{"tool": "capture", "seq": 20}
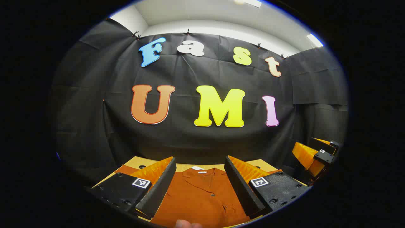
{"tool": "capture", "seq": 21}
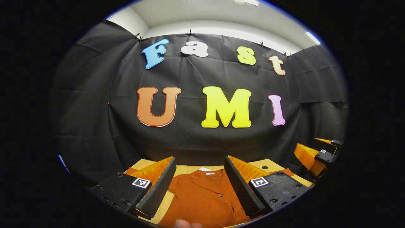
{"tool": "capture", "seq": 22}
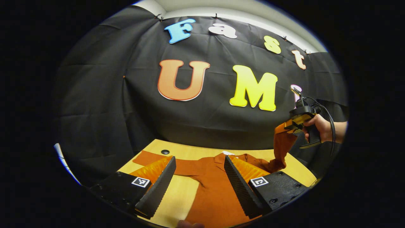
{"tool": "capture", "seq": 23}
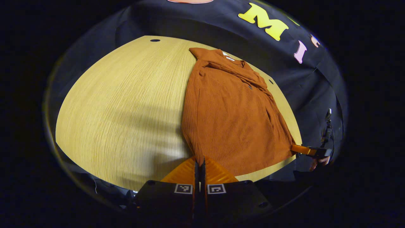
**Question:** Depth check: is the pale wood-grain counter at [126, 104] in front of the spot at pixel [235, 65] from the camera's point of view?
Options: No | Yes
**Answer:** Yes

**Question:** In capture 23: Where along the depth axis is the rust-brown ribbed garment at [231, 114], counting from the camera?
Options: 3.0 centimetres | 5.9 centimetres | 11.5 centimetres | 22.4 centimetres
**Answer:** 22.4 centimetres

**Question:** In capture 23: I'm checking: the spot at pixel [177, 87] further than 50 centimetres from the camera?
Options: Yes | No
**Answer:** No

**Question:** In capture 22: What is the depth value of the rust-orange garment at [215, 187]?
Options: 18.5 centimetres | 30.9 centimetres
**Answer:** 30.9 centimetres

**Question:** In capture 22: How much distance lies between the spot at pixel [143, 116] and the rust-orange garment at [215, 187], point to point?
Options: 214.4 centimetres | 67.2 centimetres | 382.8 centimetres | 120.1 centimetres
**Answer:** 67.2 centimetres

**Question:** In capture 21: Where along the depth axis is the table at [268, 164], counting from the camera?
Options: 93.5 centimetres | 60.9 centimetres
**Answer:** 60.9 centimetres

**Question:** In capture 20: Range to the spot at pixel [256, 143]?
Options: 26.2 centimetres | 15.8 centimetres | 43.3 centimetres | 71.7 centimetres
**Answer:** 71.7 centimetres

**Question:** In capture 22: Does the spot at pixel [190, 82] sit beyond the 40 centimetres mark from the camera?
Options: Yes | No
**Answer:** Yes

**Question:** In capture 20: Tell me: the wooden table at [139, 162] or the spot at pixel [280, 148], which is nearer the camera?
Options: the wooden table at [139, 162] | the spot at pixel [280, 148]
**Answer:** the wooden table at [139, 162]

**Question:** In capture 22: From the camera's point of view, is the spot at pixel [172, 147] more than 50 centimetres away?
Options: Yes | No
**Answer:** Yes

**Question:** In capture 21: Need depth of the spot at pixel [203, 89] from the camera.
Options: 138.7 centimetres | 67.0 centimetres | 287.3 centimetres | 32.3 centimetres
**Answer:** 67.0 centimetres

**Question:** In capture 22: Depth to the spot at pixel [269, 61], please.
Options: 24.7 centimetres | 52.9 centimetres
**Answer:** 52.9 centimetres

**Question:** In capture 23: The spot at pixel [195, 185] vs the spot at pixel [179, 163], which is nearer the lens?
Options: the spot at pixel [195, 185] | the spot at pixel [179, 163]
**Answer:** the spot at pixel [195, 185]

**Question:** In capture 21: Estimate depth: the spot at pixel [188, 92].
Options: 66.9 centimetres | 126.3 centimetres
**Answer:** 66.9 centimetres

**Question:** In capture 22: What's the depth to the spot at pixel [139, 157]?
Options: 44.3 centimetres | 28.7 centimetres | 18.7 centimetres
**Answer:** 44.3 centimetres

